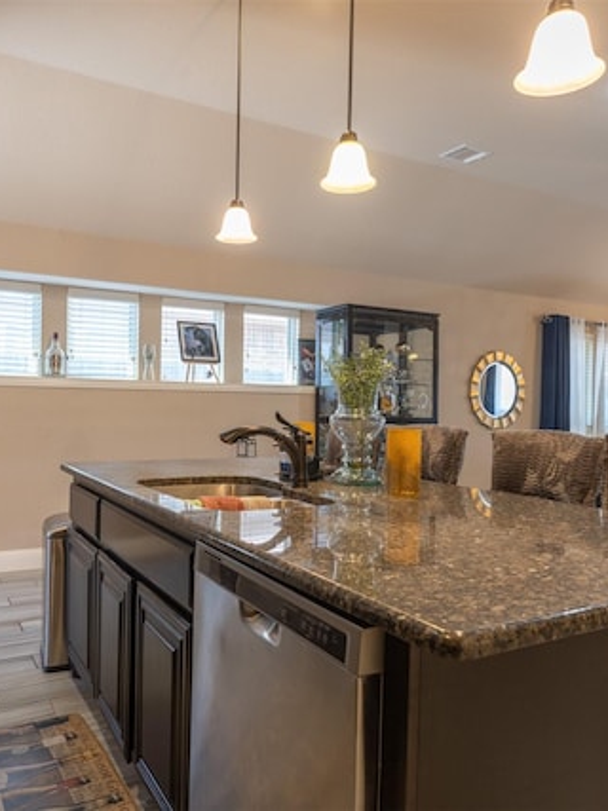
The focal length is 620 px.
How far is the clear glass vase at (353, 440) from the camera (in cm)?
219.0
